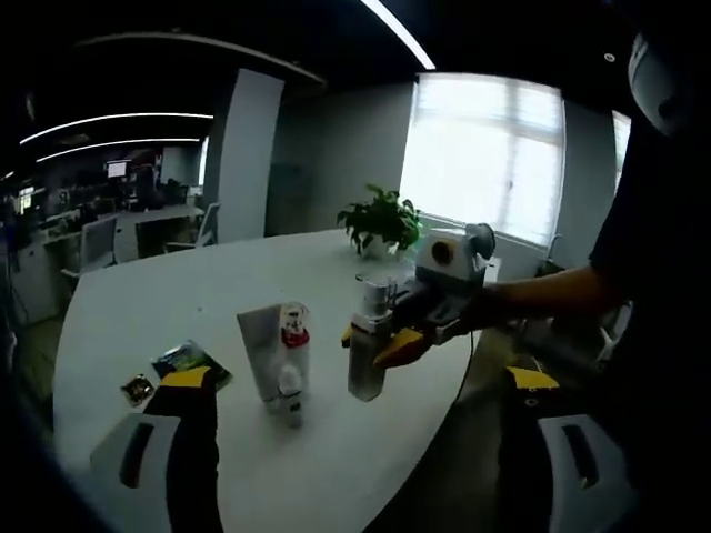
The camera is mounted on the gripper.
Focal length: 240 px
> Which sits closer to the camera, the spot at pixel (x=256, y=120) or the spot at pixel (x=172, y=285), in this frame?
The spot at pixel (x=172, y=285)
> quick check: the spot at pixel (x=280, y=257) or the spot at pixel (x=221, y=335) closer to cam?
The spot at pixel (x=221, y=335)
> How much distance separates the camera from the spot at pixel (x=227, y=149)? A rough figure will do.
2254 mm
